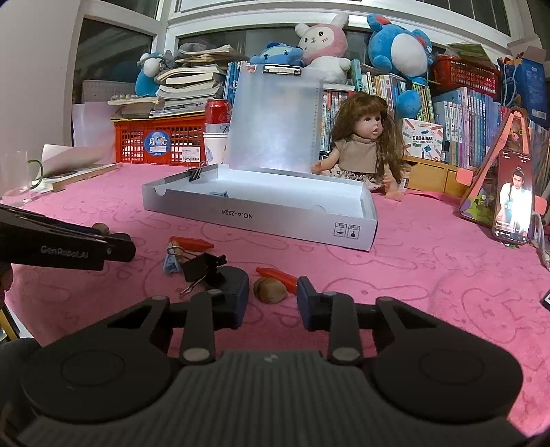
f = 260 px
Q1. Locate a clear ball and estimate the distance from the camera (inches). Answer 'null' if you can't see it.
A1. null

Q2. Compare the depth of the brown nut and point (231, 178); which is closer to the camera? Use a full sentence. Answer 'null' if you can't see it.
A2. Of the two, the brown nut and point (231, 178), the one nearest the camera is the brown nut.

